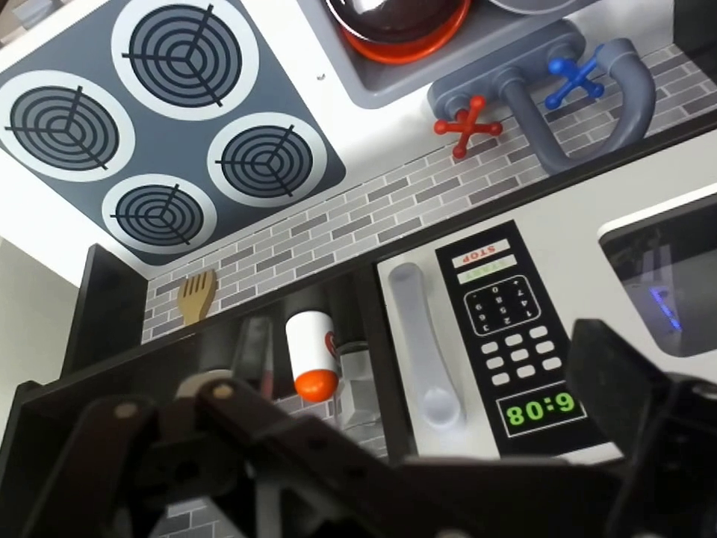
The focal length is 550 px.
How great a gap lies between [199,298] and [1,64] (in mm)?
277

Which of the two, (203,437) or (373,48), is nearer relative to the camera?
(203,437)

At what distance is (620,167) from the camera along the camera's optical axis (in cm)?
31.3

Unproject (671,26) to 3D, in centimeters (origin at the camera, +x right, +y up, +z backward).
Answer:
(27.9, 21.7, -51.3)

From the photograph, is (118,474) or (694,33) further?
(694,33)

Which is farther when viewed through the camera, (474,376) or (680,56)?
(680,56)

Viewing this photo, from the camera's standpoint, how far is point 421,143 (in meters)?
0.549

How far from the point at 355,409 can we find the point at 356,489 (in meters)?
0.297

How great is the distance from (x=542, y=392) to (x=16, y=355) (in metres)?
0.775

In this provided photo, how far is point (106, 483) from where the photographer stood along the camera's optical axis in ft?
0.279

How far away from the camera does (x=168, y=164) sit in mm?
521

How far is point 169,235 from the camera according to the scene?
0.593 m

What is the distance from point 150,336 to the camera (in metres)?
0.594

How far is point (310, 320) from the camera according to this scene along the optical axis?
1.215 ft

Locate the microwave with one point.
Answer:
(579, 223)

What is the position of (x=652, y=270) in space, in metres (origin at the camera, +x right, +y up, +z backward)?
(0.201, -0.001, -0.393)

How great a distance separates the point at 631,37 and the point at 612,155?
0.872 feet

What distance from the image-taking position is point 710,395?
12.0 cm
